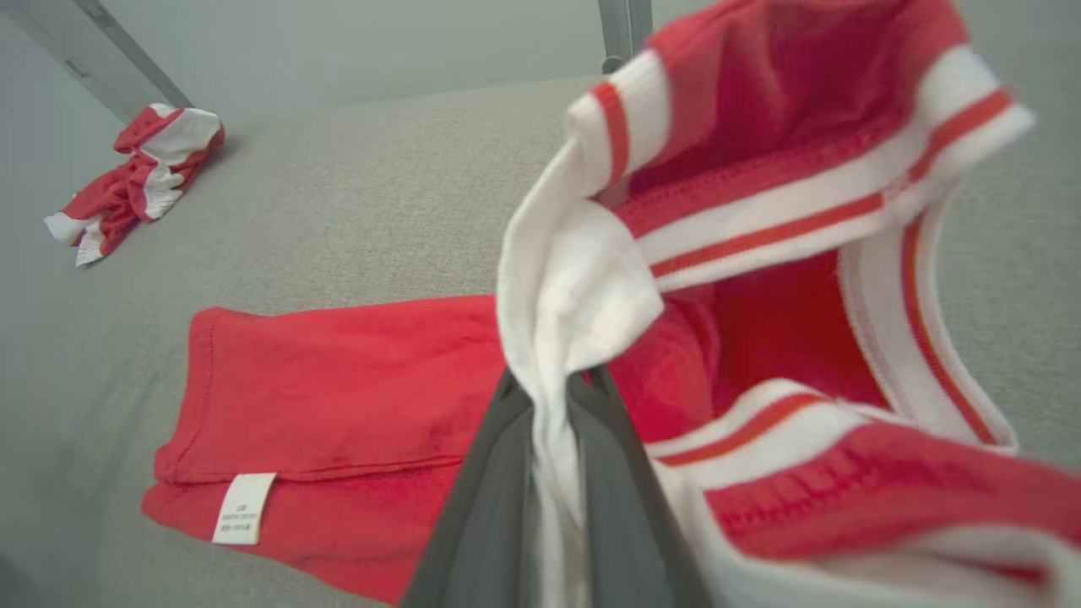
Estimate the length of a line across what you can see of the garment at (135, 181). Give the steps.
Real span ~ 18.2 cm
Opposite edges: (78, 246), (199, 110)
Span in pixels = sqrt((199 - 78)**2 + (246 - 110)**2) = 182 px
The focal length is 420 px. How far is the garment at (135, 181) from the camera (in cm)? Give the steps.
Depth = focal length * real span / span in pixels = 420 * 18.2 / 182 = 42.0 cm
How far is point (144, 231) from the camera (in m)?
0.39
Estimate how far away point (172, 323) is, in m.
0.29
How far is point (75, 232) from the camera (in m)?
0.39
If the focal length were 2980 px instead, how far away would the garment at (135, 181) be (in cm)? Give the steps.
Depth = focal length * real span / span in pixels = 2980 * 18.2 / 182 = 298.0 cm
